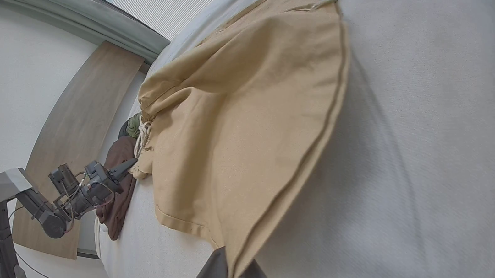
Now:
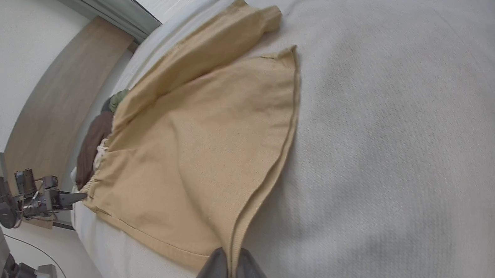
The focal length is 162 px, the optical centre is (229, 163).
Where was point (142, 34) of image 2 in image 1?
[152, 54]
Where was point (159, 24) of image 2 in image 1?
[168, 42]
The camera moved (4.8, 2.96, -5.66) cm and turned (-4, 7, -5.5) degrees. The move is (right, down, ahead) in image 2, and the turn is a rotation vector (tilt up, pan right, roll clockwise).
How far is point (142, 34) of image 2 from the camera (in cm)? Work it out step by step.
In image 1: (152, 54)
Lens distortion: too large to triangulate
Depth ≈ 101.1 cm
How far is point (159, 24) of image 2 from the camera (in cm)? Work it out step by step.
In image 1: (168, 42)
Lens distortion: too large to triangulate
Depth ≈ 97.4 cm
